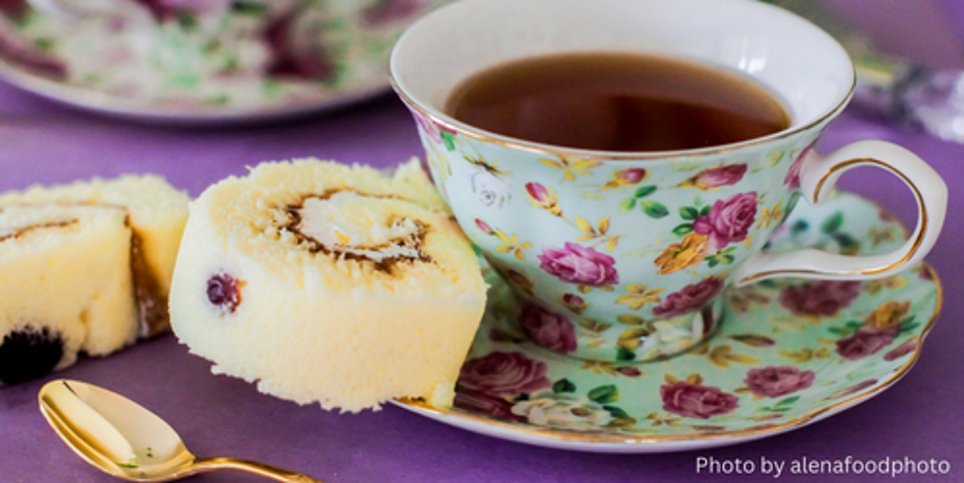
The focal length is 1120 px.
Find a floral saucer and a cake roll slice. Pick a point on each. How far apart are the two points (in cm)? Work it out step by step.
Floral saucer: pixel (721, 375), depth ≈ 25.1 cm
Cake roll slice: pixel (329, 284), depth ≈ 21.8 cm
Difference in the image plane ≈ 8.6 cm
Depth difference = 25.1 - 21.8 = 3.3 cm
Straight-line distance = √(difference in the image plane² + depth difference²) = √(8.6² + 3.3²) = 9.2 cm
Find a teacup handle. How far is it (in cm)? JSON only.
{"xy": [822, 190], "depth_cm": 24.3}
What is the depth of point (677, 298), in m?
0.250
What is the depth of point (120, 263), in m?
0.252
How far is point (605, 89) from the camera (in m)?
0.279
